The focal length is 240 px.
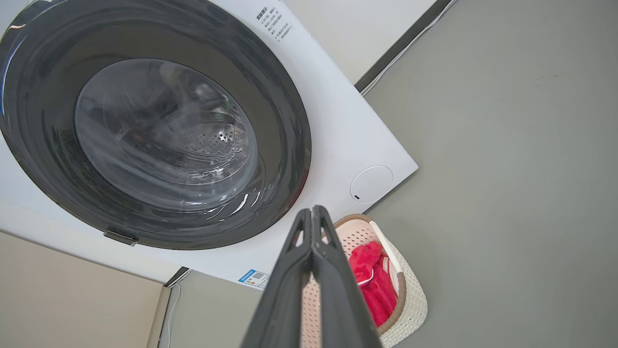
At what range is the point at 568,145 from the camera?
0.388 meters

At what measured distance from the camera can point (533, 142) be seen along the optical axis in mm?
430

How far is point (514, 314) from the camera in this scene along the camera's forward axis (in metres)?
0.341

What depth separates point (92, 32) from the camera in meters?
0.280

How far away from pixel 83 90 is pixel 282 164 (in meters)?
0.324

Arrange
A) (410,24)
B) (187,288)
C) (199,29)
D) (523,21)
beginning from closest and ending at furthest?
(199,29), (523,21), (410,24), (187,288)

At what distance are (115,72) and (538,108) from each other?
29.47 inches

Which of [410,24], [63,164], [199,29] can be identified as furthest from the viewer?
[410,24]

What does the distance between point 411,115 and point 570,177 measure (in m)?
0.382

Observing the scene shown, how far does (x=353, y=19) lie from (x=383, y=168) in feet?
1.560

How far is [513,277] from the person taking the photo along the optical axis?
36.5cm

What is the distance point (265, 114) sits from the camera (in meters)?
0.387

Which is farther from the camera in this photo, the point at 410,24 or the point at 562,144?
the point at 410,24

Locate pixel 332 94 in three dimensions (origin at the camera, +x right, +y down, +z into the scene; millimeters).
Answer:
(41, -140, 413)

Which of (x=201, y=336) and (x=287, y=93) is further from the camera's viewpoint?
(x=201, y=336)

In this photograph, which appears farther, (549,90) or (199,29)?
(549,90)

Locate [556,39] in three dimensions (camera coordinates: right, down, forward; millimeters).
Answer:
(537, -294, 475)

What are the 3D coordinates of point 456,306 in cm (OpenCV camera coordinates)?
(25.7, 22.9, 40.2)

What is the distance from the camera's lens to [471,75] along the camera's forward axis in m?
0.593

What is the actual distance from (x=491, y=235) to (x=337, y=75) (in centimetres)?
39.1

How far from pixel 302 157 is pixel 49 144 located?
40.7 centimetres

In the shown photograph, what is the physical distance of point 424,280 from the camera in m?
0.459

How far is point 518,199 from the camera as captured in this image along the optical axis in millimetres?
409
